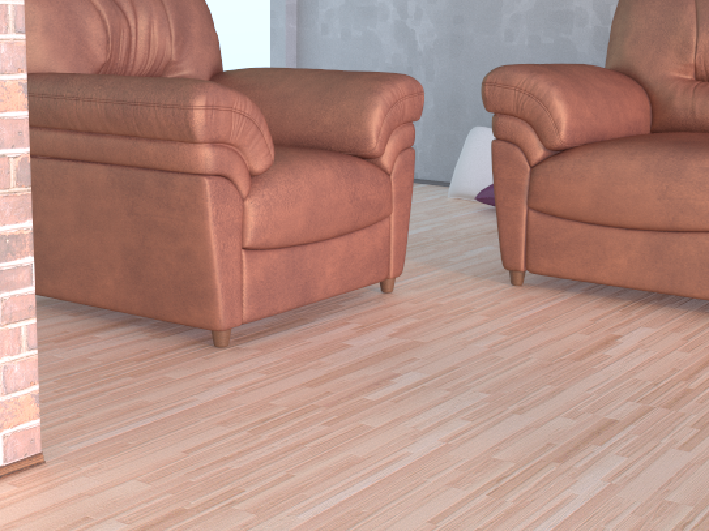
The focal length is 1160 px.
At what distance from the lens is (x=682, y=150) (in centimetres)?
308

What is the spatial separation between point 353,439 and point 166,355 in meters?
0.69

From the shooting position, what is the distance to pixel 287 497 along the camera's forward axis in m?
1.91

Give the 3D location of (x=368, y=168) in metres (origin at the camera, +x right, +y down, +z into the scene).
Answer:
(0.04, -0.26, 3.11)

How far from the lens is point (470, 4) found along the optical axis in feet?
17.4

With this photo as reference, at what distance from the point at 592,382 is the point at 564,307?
695 millimetres

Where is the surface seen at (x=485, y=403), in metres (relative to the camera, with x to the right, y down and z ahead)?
(0.27, 0.28, 2.37)

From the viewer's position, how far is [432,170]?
558 cm

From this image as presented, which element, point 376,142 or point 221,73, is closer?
point 376,142

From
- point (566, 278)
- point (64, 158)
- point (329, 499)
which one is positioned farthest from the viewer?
point (566, 278)

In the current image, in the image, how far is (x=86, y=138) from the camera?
2768 mm

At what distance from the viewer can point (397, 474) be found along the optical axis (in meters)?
2.00

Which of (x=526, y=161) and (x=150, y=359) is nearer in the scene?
(x=150, y=359)

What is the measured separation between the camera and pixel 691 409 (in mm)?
2339

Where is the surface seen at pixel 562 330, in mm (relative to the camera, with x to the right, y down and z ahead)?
(532, 168, 2940)

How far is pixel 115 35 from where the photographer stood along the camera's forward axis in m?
3.18

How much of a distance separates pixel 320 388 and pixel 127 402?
393 millimetres

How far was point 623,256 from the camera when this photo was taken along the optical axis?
10.5 ft

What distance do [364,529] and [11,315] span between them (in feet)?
2.25

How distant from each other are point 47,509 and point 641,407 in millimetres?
1173

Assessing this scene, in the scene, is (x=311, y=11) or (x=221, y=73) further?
(x=311, y=11)

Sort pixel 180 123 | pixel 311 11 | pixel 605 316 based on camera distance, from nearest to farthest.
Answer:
1. pixel 180 123
2. pixel 605 316
3. pixel 311 11

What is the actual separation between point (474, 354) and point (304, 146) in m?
0.85
